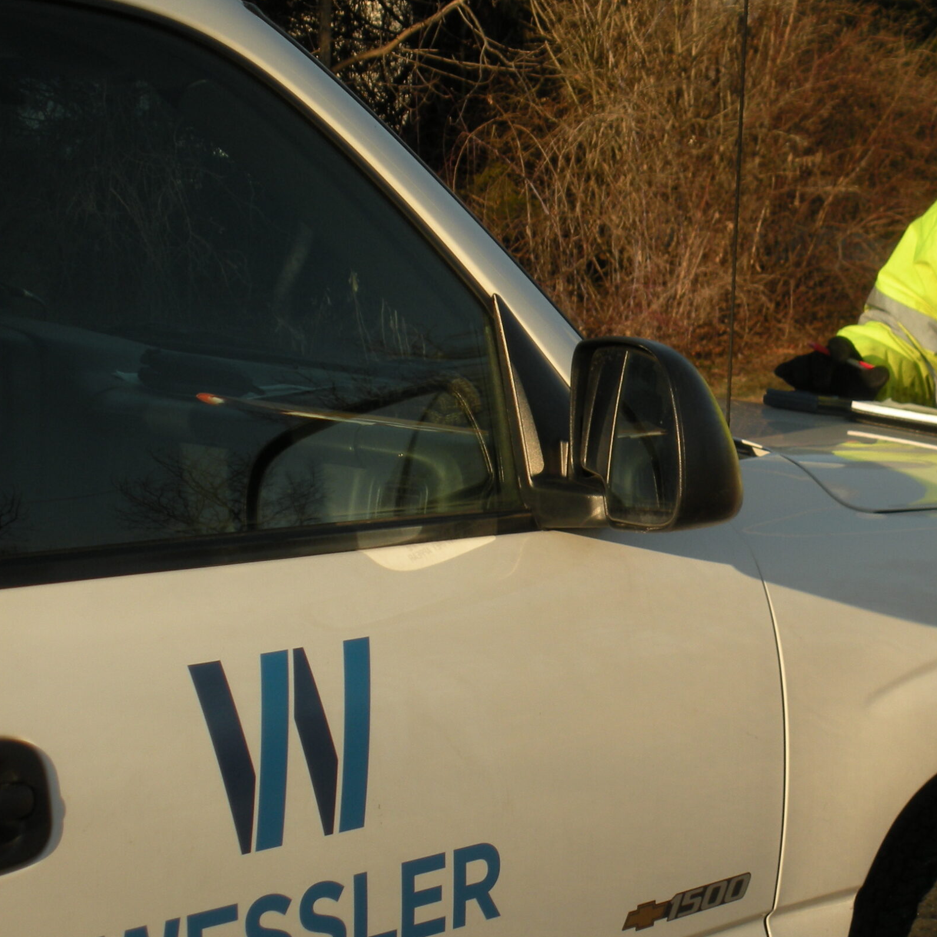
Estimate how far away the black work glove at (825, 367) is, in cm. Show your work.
Opposite edges: (779, 364), (887, 380)
Physical span ≈ 16.3 cm
Span in pixels = sqrt((887 - 779)^2 + (380 - 364)^2) = 109 px
Focal length ≈ 2690 px
Depth = focal length * physical span / span in pixels = 2690 * 16.3 / 109 = 402.3 cm
